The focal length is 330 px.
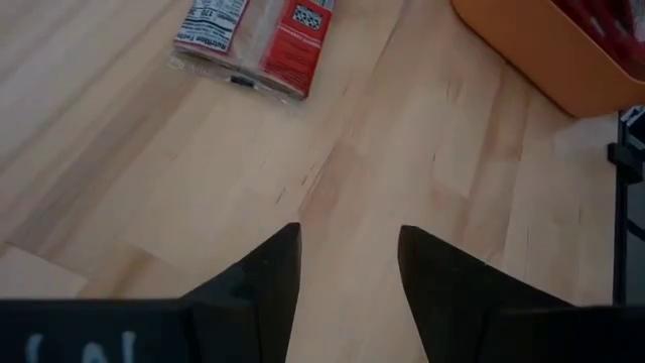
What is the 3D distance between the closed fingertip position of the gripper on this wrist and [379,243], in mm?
148

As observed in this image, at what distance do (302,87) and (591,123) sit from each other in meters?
0.39

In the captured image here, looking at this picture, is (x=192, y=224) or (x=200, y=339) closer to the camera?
(x=200, y=339)

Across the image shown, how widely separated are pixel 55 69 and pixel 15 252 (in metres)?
0.11

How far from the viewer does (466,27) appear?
0.37 m

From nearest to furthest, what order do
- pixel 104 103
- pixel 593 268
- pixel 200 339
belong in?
1. pixel 200 339
2. pixel 104 103
3. pixel 593 268

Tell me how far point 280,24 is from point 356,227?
16.9 cm

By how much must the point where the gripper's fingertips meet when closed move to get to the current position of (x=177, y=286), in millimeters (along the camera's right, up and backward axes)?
(-98, -42, -84)

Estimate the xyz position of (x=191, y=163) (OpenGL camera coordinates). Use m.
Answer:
(-0.088, 0.014, -0.215)

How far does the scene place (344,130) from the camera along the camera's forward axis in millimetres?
268

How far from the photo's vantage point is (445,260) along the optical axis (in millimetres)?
79

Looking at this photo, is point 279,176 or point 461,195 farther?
point 461,195

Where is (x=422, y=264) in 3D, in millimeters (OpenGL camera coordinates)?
(26, -21, -87)

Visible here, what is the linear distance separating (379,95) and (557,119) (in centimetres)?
24.9

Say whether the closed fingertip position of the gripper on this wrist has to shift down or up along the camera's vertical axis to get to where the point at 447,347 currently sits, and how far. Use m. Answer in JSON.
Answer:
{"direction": "down", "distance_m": 0.018}

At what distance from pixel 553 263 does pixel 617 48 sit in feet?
0.82

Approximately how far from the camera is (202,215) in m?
0.21

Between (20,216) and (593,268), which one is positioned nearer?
(20,216)

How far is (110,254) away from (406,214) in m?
0.21

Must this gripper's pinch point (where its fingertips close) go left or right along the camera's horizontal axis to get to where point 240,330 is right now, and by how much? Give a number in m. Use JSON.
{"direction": "left", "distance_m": 0.023}

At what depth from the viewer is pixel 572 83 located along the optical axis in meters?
0.35

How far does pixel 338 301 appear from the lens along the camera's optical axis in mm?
227

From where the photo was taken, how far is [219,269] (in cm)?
20.4

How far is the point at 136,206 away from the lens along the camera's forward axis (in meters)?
0.20

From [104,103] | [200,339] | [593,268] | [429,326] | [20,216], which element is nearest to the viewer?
[200,339]

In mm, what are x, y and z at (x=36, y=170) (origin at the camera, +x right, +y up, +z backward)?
(-163, 8, -182)

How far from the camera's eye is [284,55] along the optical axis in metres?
0.25
